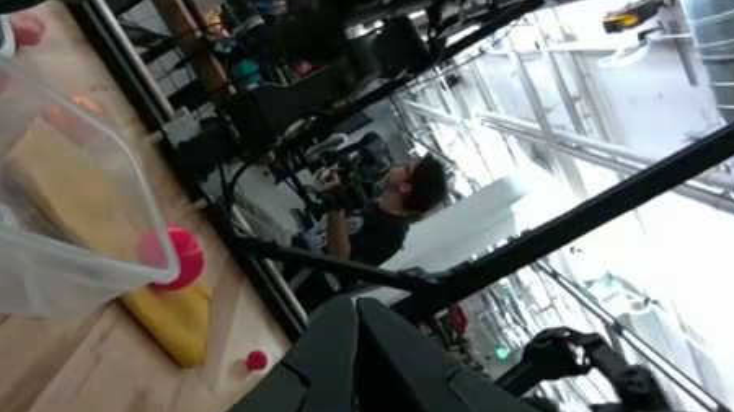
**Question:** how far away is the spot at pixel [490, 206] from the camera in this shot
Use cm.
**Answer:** 383cm

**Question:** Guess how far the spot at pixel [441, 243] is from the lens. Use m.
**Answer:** 3.73m

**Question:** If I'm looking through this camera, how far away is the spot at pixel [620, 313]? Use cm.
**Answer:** 425cm

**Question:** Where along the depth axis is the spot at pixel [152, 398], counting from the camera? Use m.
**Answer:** 0.38m

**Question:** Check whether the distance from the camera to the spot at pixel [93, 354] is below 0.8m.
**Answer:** yes

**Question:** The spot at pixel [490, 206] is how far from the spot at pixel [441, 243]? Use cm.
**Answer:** 45cm

